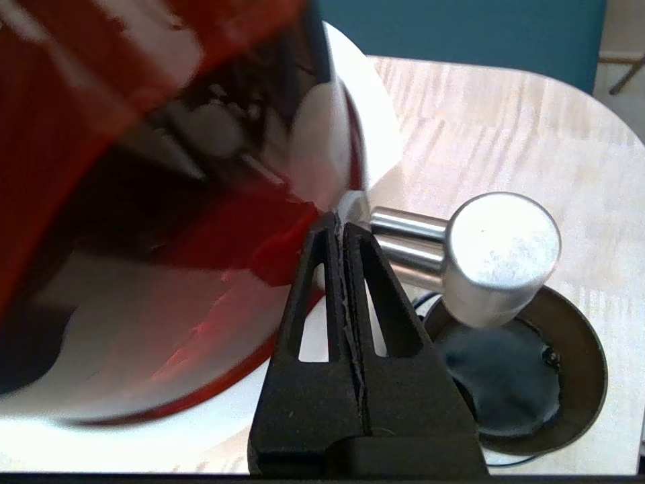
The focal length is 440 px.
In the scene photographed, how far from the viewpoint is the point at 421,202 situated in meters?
0.419

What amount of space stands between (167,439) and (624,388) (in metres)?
0.332

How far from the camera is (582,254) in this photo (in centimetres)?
36.7

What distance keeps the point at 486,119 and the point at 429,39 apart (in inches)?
20.81

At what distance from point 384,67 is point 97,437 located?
1.475ft

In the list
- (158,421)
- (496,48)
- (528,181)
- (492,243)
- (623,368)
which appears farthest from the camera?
(496,48)

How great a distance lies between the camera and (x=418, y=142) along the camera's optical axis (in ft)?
1.450

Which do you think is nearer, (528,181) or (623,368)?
(623,368)

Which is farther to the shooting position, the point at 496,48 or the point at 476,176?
the point at 496,48

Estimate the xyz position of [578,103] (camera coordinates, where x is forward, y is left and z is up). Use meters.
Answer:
(0.407, -0.231, 0.125)

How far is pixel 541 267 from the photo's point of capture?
0.324ft

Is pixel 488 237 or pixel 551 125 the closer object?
pixel 488 237

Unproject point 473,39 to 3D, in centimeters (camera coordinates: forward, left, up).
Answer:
(85.2, -28.7, 38.6)

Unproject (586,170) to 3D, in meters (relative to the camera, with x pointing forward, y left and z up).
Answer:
(0.389, -0.227, 0.062)

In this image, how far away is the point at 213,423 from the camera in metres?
0.123

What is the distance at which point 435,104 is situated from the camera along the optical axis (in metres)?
0.452

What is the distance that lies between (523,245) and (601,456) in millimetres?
295

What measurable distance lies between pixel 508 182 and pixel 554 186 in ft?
0.122

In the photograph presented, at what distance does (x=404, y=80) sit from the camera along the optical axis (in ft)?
1.539

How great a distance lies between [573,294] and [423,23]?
2.377 feet

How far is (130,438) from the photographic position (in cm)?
12.9

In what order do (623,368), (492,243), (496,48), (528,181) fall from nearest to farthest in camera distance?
(492,243) < (623,368) < (528,181) < (496,48)

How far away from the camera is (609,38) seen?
3.703 ft
